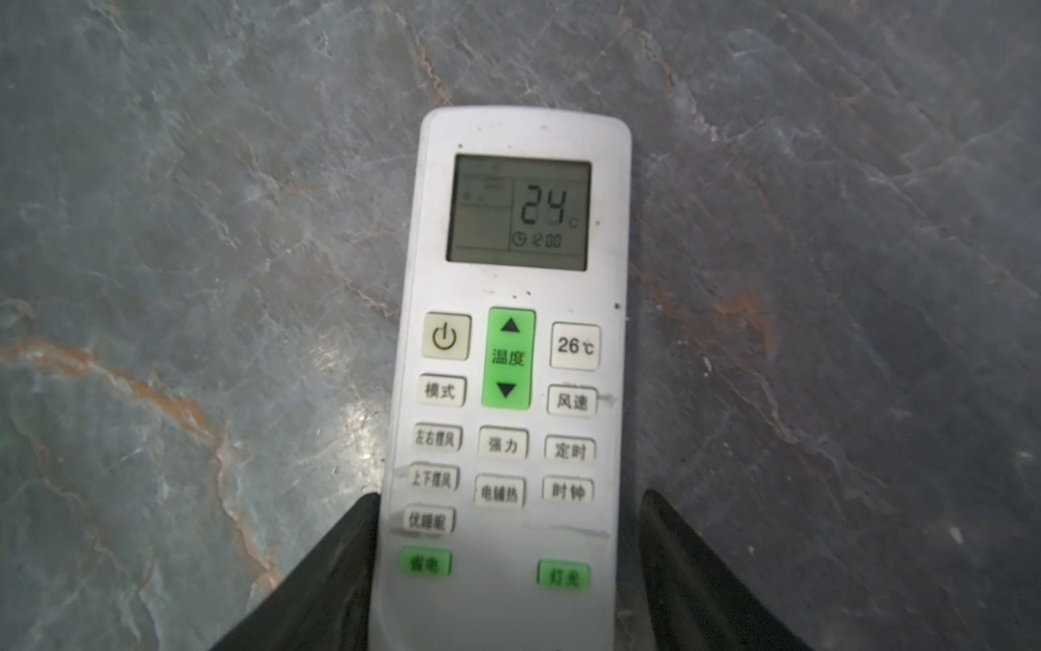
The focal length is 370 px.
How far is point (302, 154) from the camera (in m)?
0.112
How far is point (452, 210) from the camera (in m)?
0.090
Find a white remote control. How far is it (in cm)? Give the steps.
Location: (524, 292)
Endpoints: (394, 376), (624, 386)
Span in pixels = √((624 - 394)² + (386 - 376)²) = 230 px
Real span ≈ 5.4 cm
Depth = focal length · real span / span in pixels = 370 · 5.4 / 230 = 8.7 cm
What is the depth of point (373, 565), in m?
0.071
